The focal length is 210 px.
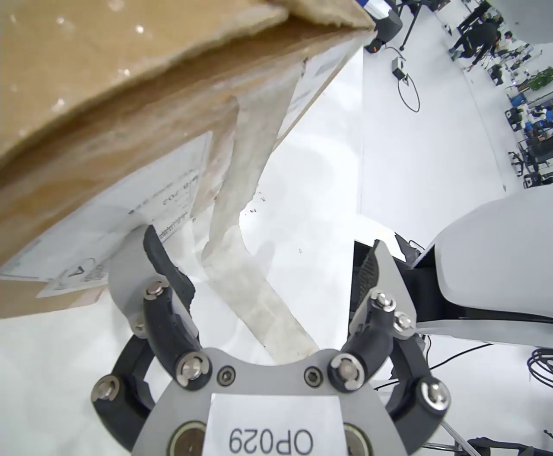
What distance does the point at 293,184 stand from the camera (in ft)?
0.921

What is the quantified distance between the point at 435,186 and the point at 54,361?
8.138 feet

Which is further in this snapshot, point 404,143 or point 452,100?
point 452,100

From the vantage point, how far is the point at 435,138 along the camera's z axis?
83.76 inches

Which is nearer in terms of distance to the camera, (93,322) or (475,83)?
(93,322)

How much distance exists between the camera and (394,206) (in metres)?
1.522

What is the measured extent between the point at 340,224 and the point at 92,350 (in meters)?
0.301

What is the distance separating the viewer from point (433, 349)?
129.6cm

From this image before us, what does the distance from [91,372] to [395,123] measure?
7.874 feet

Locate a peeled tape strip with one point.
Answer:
(229, 205)

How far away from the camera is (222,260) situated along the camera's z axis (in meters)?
0.215

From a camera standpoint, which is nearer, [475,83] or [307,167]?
[307,167]

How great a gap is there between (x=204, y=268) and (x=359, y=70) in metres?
0.536

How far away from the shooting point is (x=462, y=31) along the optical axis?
3.212m

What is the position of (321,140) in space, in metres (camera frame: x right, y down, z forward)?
(0.085, -0.145, 0.326)

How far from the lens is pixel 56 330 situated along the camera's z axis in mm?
140

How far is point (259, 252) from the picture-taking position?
0.776 feet

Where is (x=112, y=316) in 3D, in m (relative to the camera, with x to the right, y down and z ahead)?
(-0.122, 0.067, 0.157)
